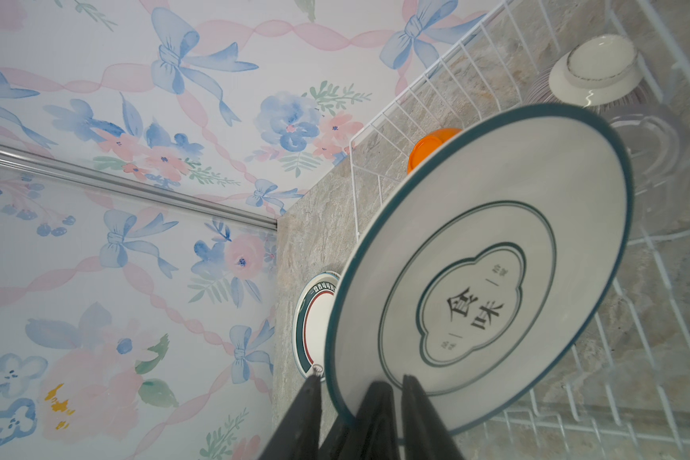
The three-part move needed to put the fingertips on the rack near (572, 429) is 21 cm right, 19 cm down and 9 cm forward.
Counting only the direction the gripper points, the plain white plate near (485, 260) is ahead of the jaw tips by 5 cm.
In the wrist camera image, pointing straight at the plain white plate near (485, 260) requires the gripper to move up.
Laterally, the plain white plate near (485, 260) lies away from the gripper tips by 6 cm right.
